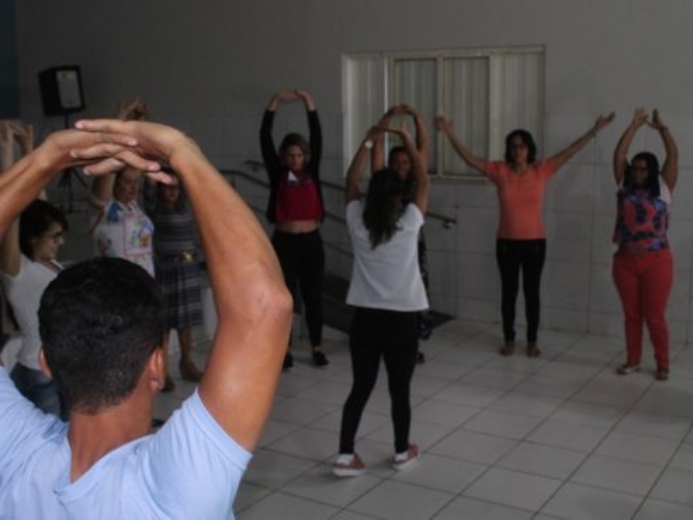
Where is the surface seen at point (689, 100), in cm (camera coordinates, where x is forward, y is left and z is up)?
(628, -232, 108)

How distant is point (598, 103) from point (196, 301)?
3146 mm

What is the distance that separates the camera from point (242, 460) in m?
1.22

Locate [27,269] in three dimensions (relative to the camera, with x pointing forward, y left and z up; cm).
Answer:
(372, 127, -4)

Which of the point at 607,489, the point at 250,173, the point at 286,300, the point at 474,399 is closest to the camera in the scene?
the point at 286,300

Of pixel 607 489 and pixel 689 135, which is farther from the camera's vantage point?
pixel 689 135

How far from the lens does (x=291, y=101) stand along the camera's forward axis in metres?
7.83

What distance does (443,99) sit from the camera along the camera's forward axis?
286 inches

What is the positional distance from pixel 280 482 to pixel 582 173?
11.8 ft

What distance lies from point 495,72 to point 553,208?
112 centimetres

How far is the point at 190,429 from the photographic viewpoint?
121 centimetres

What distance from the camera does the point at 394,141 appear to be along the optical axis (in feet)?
24.3

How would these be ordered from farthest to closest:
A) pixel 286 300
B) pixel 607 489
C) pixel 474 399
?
pixel 474 399, pixel 607 489, pixel 286 300

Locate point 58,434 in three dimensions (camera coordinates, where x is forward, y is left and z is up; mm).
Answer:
(1396, 432, -262)

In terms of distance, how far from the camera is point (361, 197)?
461cm

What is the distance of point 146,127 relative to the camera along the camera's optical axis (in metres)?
1.32

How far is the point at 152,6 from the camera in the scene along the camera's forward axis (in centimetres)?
850

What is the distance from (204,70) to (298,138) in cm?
261

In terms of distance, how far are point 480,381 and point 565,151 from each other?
1662 mm

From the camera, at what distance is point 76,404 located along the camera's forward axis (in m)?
1.32

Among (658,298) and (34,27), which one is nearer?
(658,298)

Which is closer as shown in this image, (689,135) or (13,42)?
(689,135)

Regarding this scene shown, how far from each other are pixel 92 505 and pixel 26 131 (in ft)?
8.62
